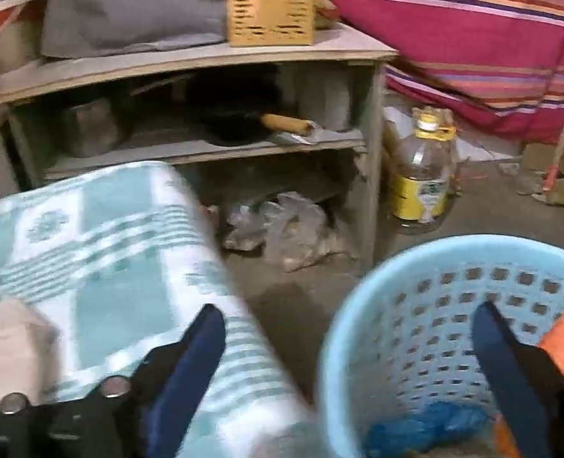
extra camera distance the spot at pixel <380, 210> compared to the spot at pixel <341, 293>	21.1 cm
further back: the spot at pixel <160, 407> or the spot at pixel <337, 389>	the spot at pixel <337, 389>
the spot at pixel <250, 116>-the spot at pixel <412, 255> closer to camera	the spot at pixel <412, 255>
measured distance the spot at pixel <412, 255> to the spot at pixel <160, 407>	21.4 cm
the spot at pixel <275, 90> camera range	80.9 cm
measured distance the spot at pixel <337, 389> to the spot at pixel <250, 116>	61.0 cm
